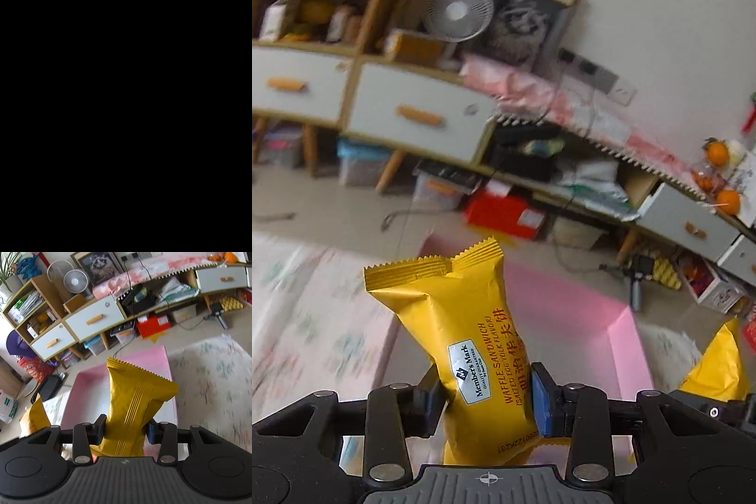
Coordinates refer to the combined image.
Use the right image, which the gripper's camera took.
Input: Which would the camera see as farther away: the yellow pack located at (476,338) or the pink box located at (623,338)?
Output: the pink box
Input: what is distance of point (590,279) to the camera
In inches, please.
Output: About 42.3 inches.
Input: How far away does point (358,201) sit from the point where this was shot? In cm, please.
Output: It's about 92.0 centimeters away.
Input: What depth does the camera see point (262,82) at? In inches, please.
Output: Roughly 26.5 inches from the viewpoint.
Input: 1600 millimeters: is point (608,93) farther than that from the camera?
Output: Nope.
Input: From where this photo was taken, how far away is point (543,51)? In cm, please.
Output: Somewhere near 94.8 centimeters.
